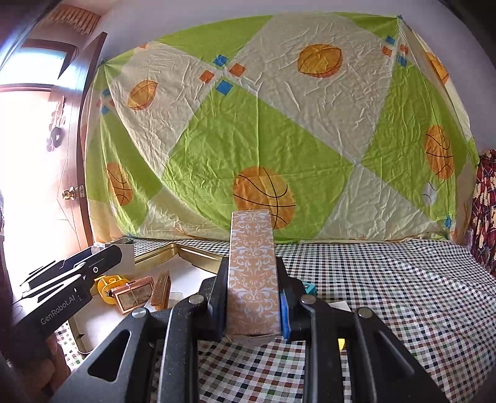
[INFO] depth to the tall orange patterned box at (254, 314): 7.7 cm
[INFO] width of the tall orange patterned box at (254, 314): 2.4 cm
